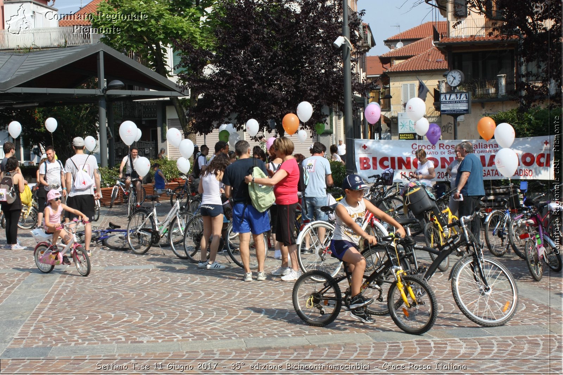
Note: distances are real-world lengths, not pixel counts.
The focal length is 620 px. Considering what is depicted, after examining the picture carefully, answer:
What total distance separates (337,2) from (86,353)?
1584 cm

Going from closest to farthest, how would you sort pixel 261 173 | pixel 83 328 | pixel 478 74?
pixel 83 328, pixel 261 173, pixel 478 74

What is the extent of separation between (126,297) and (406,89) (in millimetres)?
57619

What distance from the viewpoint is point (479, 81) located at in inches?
1350

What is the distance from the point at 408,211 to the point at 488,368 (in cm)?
579

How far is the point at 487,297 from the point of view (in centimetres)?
592

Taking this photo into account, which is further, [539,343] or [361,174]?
[361,174]

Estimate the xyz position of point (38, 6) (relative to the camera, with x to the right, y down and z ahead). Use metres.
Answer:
(-20.32, -15.11, 51.84)

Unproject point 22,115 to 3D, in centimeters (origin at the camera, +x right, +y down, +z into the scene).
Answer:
(-1326, -366, 3172)

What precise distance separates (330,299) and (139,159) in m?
9.21

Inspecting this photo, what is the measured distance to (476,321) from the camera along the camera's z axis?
5938mm

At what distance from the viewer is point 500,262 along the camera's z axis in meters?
9.38

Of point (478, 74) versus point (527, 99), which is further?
point (478, 74)

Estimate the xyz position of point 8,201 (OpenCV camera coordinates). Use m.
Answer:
(-4.98, 0.26, 11.29)

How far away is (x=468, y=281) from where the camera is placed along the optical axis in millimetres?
5910

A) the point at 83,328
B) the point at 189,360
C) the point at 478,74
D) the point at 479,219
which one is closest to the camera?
the point at 189,360

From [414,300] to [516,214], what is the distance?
5.07 m

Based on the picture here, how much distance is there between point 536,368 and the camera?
4.79 metres

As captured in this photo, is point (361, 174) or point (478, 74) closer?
point (361, 174)

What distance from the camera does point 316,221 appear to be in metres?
8.59

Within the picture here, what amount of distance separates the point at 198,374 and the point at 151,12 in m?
25.2

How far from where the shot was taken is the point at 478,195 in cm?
974

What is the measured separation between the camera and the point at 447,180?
42.7 feet
